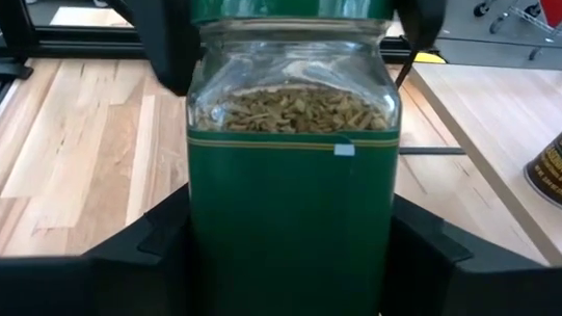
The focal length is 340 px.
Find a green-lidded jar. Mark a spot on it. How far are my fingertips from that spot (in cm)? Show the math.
Where the fingertips would meet: at (284, 190), depth ~ 10.9 cm
Green-lidded jar: at (294, 140), depth ~ 6.5 cm
Ahead = object depth - fingertip depth = 6.5 - 10.9 = -4.4 cm
Right of the fingertips ~ -0.2 cm
Down from the fingertips ~ -1.7 cm
Distance = sqrt(ahead**2 + right**2 + down**2) = sqrt((-4.4)**2 + (-0.2)**2 + (-1.7)**2) = 4.7 cm
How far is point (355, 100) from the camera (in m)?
0.065
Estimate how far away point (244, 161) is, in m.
0.067
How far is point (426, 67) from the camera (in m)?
0.354
